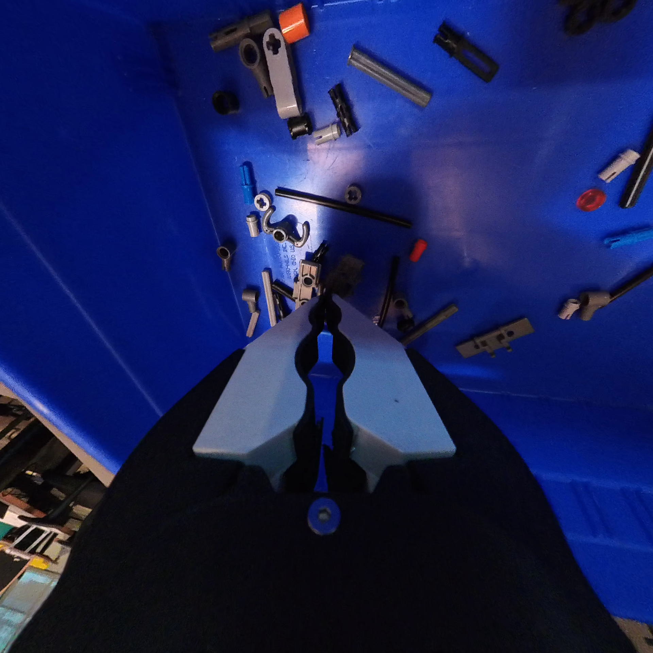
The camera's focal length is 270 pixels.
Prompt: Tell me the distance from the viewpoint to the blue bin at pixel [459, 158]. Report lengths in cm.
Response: 10.9 cm.

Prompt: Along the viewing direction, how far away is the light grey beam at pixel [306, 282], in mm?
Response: 149 mm.

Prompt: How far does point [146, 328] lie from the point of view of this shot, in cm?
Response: 11.3 cm.

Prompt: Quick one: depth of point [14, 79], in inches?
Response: 2.7 in.

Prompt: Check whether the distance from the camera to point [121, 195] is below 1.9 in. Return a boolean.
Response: False

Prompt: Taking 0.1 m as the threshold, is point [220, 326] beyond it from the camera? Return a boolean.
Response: True

